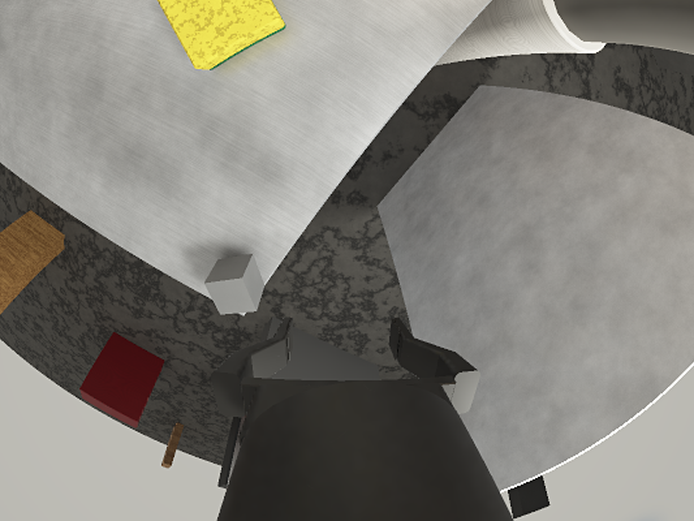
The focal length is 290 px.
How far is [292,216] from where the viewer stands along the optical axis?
25.7 centimetres

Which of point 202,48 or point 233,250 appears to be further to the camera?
point 233,250

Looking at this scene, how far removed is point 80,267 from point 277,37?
6.311 feet

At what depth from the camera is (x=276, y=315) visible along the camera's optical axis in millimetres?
1456

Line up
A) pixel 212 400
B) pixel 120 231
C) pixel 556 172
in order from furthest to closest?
1. pixel 212 400
2. pixel 556 172
3. pixel 120 231

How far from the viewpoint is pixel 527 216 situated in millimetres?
459

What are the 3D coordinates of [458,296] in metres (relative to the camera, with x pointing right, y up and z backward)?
(0.214, -0.066, -0.523)

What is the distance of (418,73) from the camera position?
0.625 feet

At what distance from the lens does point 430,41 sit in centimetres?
17.5

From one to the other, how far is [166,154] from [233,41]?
0.123m

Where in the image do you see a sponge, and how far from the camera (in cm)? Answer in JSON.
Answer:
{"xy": [214, 8], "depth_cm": 13.1}

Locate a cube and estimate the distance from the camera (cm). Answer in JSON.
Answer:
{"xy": [236, 284], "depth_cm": 24.7}

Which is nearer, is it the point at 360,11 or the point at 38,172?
the point at 360,11

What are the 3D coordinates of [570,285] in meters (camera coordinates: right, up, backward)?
(0.320, -0.031, -0.327)

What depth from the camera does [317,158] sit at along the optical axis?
0.228m

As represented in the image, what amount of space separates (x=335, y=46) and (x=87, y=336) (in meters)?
2.628

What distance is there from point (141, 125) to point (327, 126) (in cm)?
17.1

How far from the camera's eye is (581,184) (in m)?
0.372

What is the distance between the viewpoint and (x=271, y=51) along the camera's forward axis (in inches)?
6.97
